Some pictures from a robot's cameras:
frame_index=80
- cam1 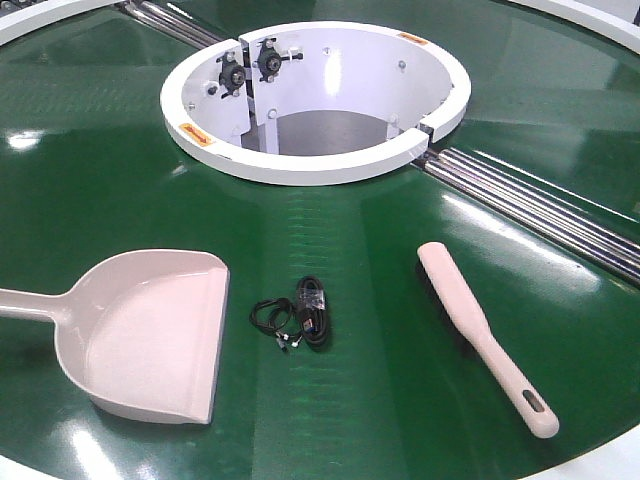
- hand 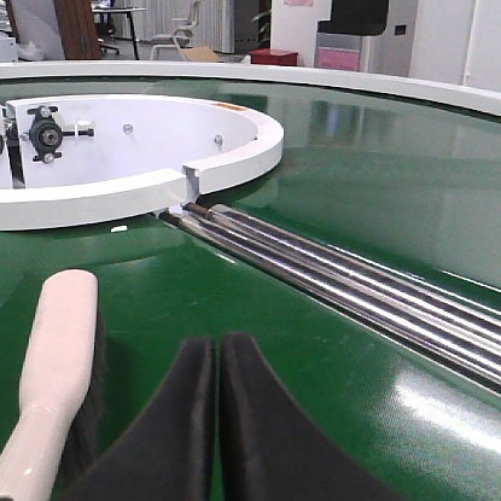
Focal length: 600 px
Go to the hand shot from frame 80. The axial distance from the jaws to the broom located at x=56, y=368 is 6.6 in.
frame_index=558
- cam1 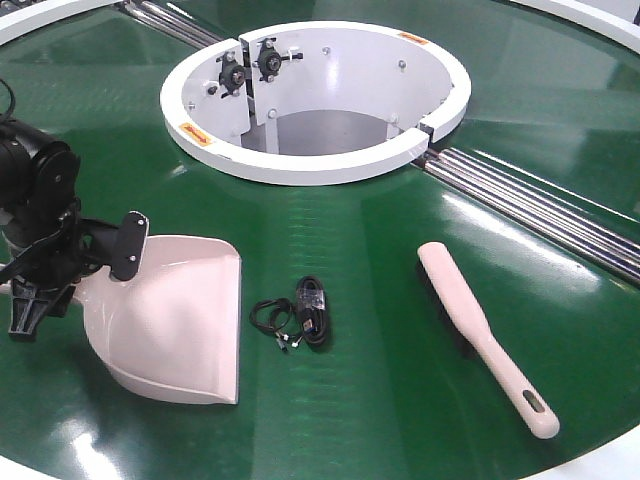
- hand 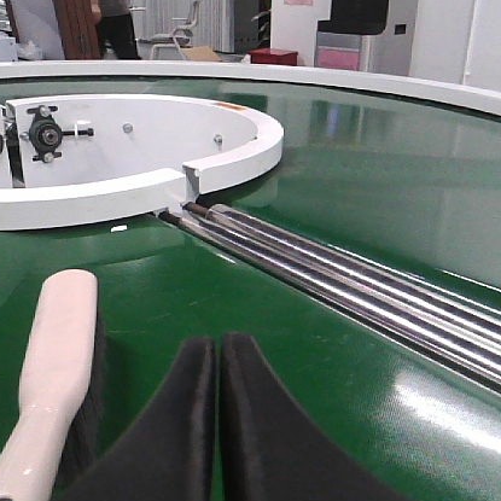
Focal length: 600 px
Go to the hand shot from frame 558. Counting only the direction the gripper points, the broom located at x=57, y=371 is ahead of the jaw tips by 6.5 in.
